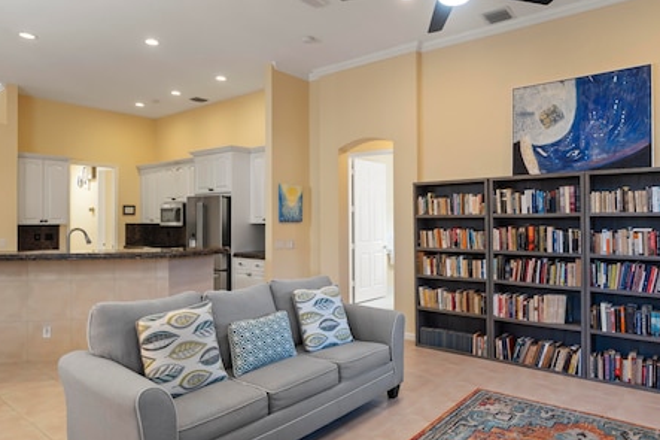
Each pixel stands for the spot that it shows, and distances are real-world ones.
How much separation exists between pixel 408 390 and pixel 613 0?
3.88 meters

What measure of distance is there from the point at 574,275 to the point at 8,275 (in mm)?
5284

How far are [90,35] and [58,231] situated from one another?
3.65 meters

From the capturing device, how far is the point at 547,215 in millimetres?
3976

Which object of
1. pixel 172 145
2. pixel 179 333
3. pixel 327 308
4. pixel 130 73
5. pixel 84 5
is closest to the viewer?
pixel 179 333

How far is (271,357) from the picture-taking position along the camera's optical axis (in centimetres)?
297

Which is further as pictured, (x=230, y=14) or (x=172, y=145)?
(x=172, y=145)

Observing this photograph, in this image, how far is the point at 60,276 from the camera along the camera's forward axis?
4.67 meters

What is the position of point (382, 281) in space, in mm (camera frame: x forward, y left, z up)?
(7503, -904, -1031)

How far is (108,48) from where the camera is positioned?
5.45 m

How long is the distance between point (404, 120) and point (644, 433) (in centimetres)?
373

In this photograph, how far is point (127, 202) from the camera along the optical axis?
8.49 m

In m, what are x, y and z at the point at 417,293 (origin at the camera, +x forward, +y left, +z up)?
(4.91, -0.99, -0.81)

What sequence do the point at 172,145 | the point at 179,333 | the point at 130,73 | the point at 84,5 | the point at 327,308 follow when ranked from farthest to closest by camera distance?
the point at 172,145, the point at 130,73, the point at 84,5, the point at 327,308, the point at 179,333

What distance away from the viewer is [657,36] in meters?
3.62

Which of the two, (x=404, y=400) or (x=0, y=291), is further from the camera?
(x=0, y=291)

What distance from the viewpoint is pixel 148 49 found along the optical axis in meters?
5.48

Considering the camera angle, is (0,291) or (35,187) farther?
(35,187)

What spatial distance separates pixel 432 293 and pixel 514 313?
35.8 inches

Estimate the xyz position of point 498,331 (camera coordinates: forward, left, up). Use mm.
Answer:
(4411, -1722, -1138)

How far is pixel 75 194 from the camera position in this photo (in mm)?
9415

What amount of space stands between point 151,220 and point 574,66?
705 cm

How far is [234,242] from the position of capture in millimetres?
6661
